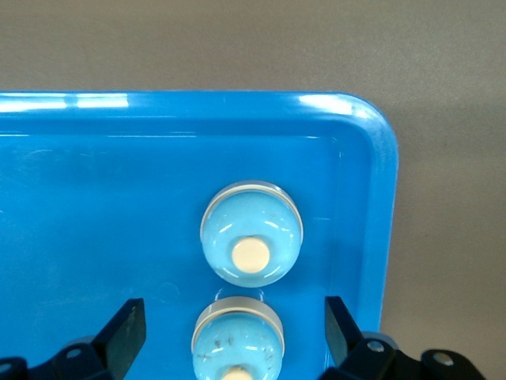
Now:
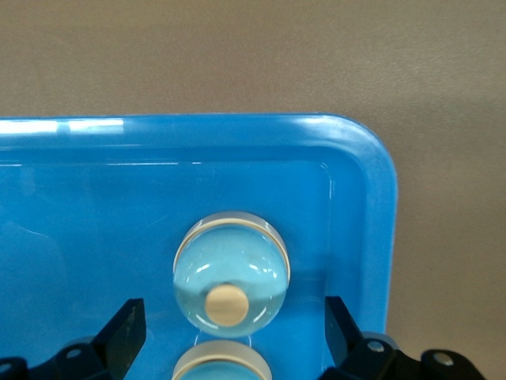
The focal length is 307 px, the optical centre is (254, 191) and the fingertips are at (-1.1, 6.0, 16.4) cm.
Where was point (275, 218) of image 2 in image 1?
[290, 188]
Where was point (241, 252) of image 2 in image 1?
[262, 212]
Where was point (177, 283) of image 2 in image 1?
[206, 240]
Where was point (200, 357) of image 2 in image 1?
[219, 310]
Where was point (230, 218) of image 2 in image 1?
[251, 185]
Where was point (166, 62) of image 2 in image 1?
[198, 47]
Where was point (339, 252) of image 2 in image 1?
[344, 229]
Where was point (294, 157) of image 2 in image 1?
[308, 133]
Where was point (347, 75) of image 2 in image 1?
[357, 61]
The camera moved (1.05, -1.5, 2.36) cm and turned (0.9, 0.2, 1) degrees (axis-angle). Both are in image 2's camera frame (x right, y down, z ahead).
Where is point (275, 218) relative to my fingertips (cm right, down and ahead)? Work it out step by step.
Same point in image 1: (290, 188)
Lens distortion: small
Corrected for the turn = (290, 188) rotated by (-0.9, -0.2, -1) degrees = (289, 192)
Disparity in y = 192 - 218 = -26 px
Pixels from centre = 192 - 191 = 1 px
Depth = (focal length * move down - pixels from centre * move ahead) / disparity = (307 * (-1.5) - 1 * 2.36) / (-26) = (-460.5 - 2.36) / (-26) = -462.86 / (-26) = 17.8 cm
Right of the camera = (x - centre x) * depth / focal length = (275 - 254) * 17.8 / 307 = 1.2 cm
Down from the camera = (y - centre y) * depth / focal length = (218 - 191) * 17.8 / 307 = 1.6 cm
From the fingertips = (right, down, depth) - fingertips = (1.2, 1.6, 17.8) - (-1.1, 6.0, 16.4) = (2.3, -4.4, 1.4) cm
Would the fingertips close on that exact spot? no
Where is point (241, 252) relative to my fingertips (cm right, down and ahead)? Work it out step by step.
Same point in image 1: (262, 212)
Lens distortion: small
Corrected for the turn = (262, 212) rotated by (-0.9, -0.2, -1) degrees = (261, 217)
Disparity in y = 217 - 252 = -35 px
Pixels from centre = 217 - 191 = 26 px
Depth = (focal length * move down - pixels from centre * move ahead) / disparity = (307 * (-1.5) - 26 * 2.36) / (-35) = (-460.5 - 61.36) / (-35) = -521.86 / (-35) = 14.9 cm
Right of the camera = (x - centre x) * depth / focal length = (241 - 254) * 14.9 / 307 = -0.6 cm
Down from the camera = (y - centre y) * depth / focal length = (252 - 191) * 14.9 / 307 = 3.0 cm
From the fingertips = (right, down, depth) - fingertips = (-0.6, 3.0, 14.9) - (-1.1, 6.0, 16.4) = (0.5, -3.0, -1.5) cm
Would the fingertips close on that exact spot? no
